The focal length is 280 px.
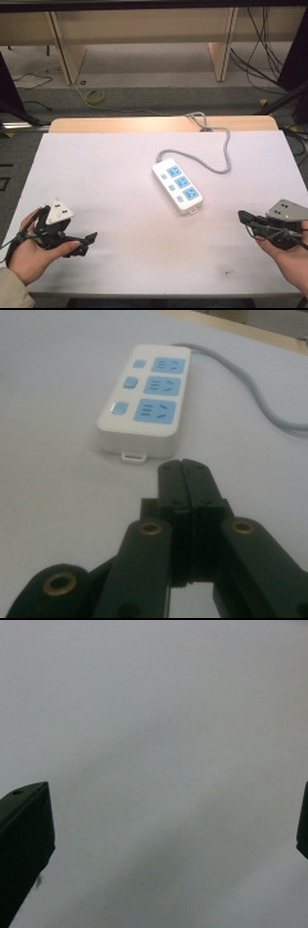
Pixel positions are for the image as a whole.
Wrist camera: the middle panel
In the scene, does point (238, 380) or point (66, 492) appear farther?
point (238, 380)

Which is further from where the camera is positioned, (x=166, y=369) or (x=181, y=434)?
(x=166, y=369)

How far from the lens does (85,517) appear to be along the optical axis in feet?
0.701

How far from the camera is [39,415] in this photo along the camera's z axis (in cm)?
29.9

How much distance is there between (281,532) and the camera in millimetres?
203

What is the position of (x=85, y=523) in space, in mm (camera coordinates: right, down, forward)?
(-51, 45, 210)

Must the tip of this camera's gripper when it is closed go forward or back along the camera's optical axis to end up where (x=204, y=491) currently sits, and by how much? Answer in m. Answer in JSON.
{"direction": "back", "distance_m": 0.023}

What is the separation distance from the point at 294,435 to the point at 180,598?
19.4cm

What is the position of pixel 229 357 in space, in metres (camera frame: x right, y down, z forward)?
(0.103, -0.145, 0.380)

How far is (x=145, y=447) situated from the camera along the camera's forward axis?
0.243 meters

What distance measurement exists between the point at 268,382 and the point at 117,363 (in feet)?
0.641

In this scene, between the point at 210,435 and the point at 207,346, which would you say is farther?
the point at 207,346

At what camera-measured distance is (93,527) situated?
0.207 metres

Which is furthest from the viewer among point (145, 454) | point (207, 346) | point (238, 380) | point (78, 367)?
point (207, 346)

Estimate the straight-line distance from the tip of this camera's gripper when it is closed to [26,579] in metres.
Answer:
0.135

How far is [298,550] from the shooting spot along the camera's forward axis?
193mm

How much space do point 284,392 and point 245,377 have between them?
1.91 inches

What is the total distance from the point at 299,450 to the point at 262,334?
30.9 cm

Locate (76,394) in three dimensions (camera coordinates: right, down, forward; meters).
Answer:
(-0.090, -0.082, 0.325)

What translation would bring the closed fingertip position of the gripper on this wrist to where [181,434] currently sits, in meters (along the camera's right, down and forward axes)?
(0.018, -0.036, 0.164)

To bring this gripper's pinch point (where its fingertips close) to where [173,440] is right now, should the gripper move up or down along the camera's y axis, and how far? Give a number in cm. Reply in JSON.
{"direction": "up", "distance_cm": 2.7}

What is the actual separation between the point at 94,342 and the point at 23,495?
0.280 meters

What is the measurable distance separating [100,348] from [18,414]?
0.170m

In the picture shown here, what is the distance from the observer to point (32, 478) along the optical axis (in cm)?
24.0

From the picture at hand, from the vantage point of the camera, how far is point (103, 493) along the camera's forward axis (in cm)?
22.8

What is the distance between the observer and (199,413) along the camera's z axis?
11.74 inches

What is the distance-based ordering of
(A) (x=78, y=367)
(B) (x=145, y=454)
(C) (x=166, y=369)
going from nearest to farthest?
(B) (x=145, y=454), (C) (x=166, y=369), (A) (x=78, y=367)
